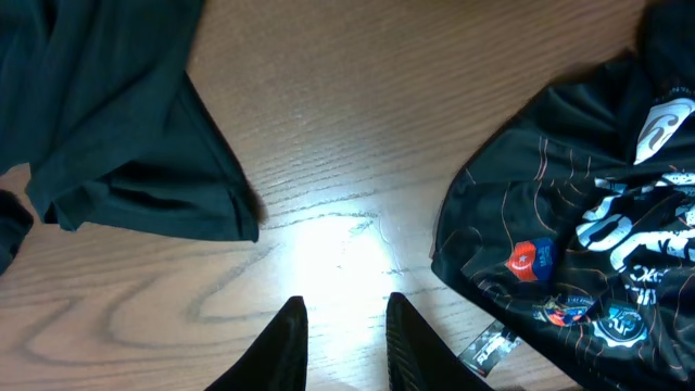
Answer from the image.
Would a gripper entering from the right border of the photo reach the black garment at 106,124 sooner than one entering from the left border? no
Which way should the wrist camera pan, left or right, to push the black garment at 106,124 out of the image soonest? right
